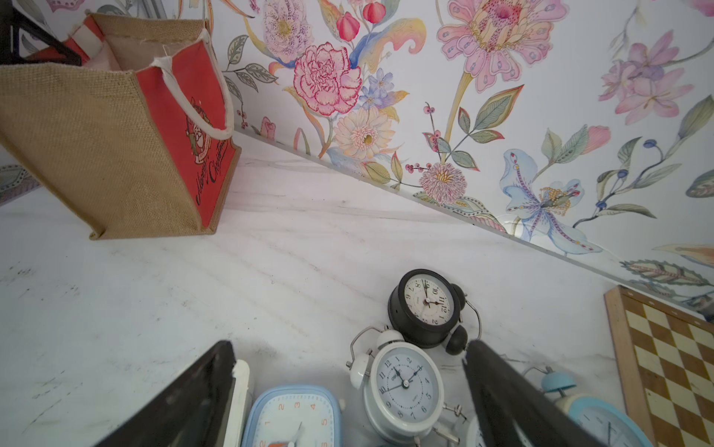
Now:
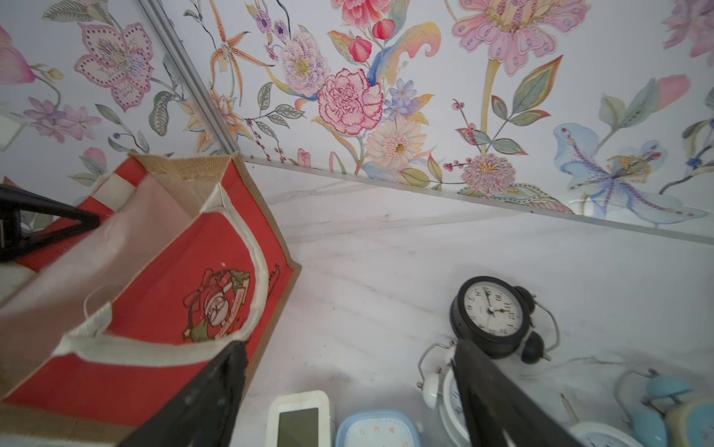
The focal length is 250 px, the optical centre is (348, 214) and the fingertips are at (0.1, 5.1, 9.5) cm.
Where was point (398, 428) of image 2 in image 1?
[320, 404]
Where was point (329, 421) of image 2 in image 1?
[246, 392]
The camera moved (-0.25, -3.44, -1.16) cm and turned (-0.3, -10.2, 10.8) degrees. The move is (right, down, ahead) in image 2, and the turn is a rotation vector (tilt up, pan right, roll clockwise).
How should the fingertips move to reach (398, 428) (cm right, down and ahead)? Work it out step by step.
Match in image 1: (320, 404)
Lens distortion: small, but non-square pixels can throw off triangulation
Estimated depth ≈ 26.2 cm
Right of the camera ≈ 5.3 cm
Down from the camera ≈ 20.9 cm
From the fingertips = (right, down, depth) − fingertips = (5.3, 20.9, 26.2) − (0.1, 5.1, 9.5) = (5.2, 15.8, 16.7) cm
Between the fingers? no
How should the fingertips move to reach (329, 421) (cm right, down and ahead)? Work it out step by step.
Match in image 1: (246, 392)
Lens distortion: small, but non-square pixels can throw off triangulation
Estimated depth ≈ 26.8 cm
Right of the camera ≈ -2.1 cm
Down from the camera ≈ 20.7 cm
From the fingertips = (right, down, depth) − fingertips = (-2.1, 20.7, 26.8) − (0.1, 5.1, 9.5) = (-2.2, 15.6, 17.3) cm
Between the fingers? no
